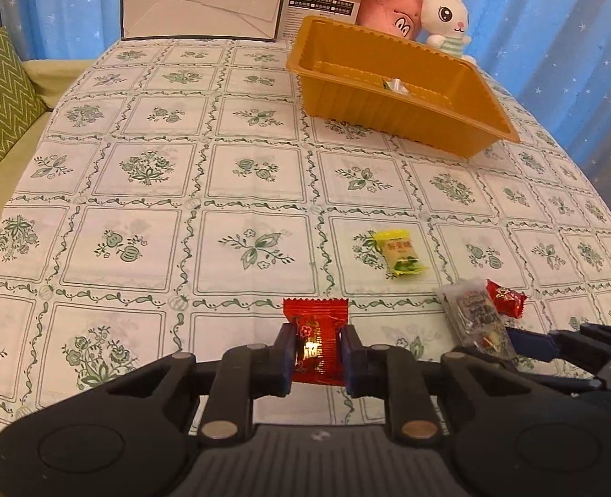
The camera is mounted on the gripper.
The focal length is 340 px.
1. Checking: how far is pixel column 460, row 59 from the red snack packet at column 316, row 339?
The distance is about 50.0 cm.
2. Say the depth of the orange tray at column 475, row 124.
It's 31.5 cm away.
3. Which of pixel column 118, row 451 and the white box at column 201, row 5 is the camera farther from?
It's the white box at column 201, row 5.
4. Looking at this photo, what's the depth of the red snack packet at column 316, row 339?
That's 14.9 cm.
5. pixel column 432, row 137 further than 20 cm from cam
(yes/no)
Yes.
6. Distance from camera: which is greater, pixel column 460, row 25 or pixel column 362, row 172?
Pixel column 460, row 25.
